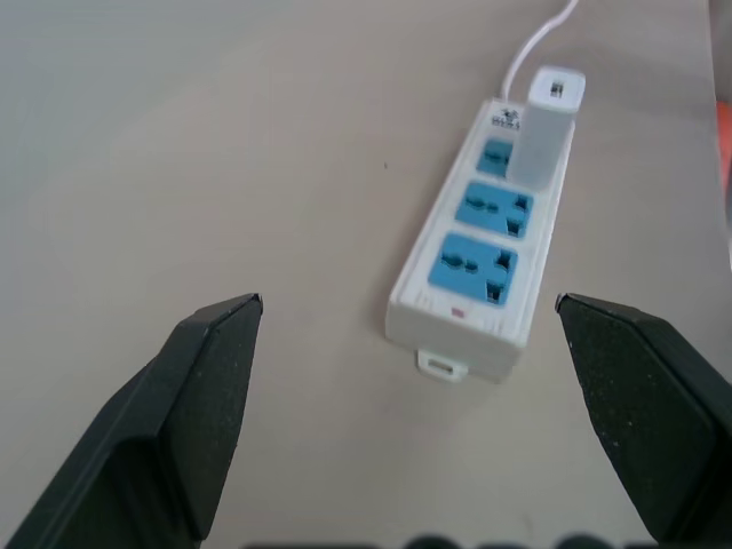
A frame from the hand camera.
Input: Does the spot at (392, 197) or the strip at (480, 262) sit farther from the camera?
Output: the spot at (392, 197)
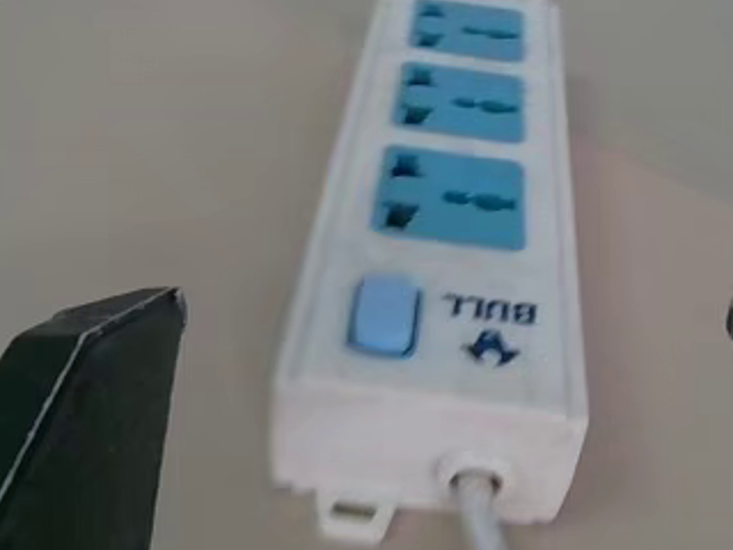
Input: Does the spot at (463, 390) or the power strip at (443, 239) sit farther from the camera?
Output: the power strip at (443, 239)
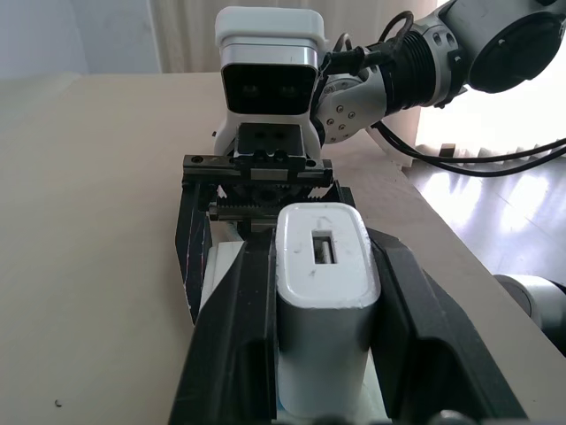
Input: Does the spot at (315, 351) or the spot at (393, 100) sit farther from the camera?
Output: the spot at (393, 100)
